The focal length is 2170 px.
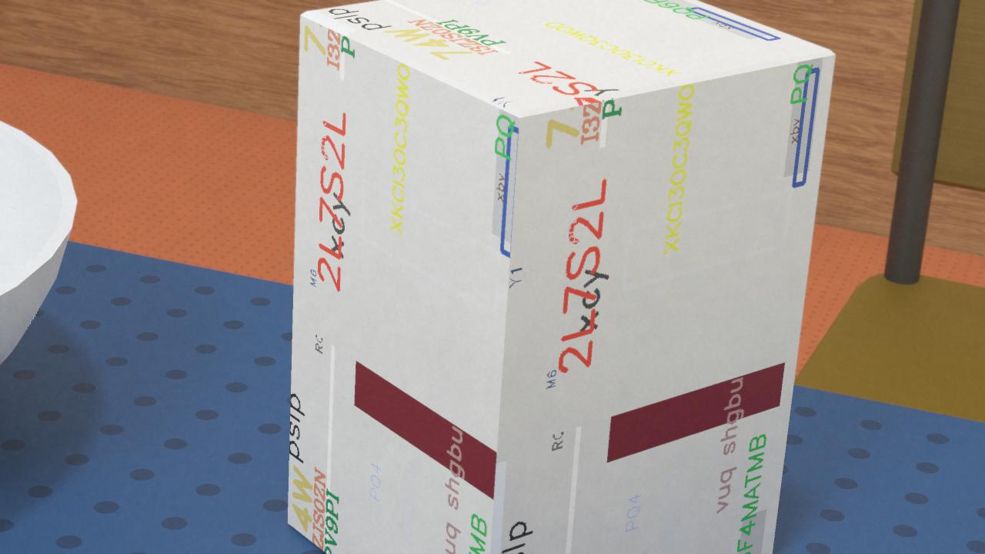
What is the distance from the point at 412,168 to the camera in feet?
1.278

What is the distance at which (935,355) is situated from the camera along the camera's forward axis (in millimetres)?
1580

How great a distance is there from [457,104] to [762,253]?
74 millimetres

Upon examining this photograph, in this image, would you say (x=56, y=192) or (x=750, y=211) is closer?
(x=750, y=211)

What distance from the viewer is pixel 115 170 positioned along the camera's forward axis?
122.42 inches

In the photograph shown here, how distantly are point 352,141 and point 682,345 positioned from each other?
73mm

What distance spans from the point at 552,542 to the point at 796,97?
3.71 inches

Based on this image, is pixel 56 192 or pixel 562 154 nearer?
pixel 562 154

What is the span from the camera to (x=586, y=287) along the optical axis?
38.6 cm

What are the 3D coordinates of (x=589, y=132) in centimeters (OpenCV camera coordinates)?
(1.7, -2.5, 37.3)

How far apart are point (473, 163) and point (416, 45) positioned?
0.031 metres

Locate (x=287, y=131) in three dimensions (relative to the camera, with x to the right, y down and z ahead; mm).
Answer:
(-313, -222, 3306)

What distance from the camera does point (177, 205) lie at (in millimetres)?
3001

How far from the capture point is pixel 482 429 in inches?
15.29

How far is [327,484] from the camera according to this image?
436 millimetres

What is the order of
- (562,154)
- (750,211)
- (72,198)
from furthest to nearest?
1. (72,198)
2. (750,211)
3. (562,154)

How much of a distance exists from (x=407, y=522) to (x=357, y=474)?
0.67 inches

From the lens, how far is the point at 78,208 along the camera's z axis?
2.969 meters

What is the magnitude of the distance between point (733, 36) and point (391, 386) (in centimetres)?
9.3

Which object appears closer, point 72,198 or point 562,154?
point 562,154

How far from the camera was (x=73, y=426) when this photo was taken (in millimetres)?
487

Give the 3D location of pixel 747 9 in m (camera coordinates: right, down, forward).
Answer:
(0.354, -0.371, 3.009)

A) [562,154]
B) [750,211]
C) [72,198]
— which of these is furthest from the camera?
[72,198]
